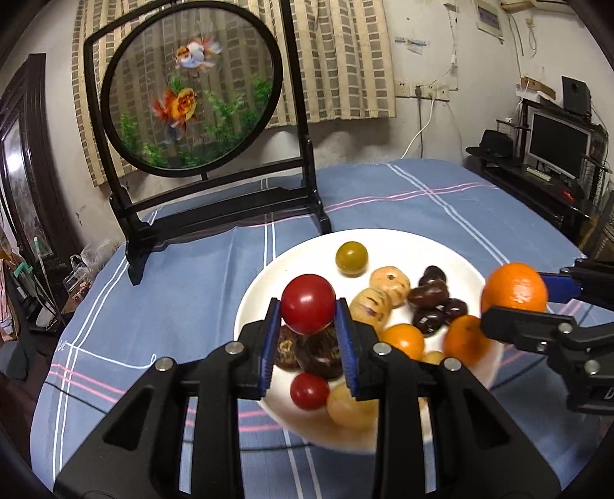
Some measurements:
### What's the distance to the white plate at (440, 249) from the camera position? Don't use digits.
Two hundred fifty-three millimetres

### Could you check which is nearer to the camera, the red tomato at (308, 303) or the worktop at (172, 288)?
The red tomato

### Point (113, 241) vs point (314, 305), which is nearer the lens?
Point (314, 305)

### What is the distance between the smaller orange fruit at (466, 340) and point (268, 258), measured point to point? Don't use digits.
Two hundred sixty-nine millimetres

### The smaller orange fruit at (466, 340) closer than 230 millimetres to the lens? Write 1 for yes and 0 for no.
1

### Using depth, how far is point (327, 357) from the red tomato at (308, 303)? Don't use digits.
Sixty-eight millimetres

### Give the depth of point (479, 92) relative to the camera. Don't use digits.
Eight hundred fifty-three millimetres

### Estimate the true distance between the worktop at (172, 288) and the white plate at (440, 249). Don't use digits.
Three hundred sixty millimetres

